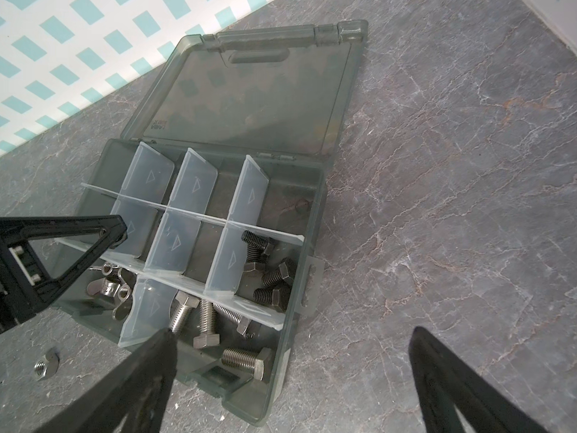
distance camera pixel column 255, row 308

About 22.0 cm.

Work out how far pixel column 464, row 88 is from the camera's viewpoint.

About 24.3 cm.

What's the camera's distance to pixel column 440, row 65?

About 25.8 cm.

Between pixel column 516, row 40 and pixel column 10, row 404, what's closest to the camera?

Pixel column 516, row 40.

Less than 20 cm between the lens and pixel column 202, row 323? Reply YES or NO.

NO.

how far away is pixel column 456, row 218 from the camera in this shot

About 21.6 cm.

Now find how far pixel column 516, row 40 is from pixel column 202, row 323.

About 41.9 cm.

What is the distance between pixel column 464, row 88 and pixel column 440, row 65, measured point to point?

About 3.8 cm.

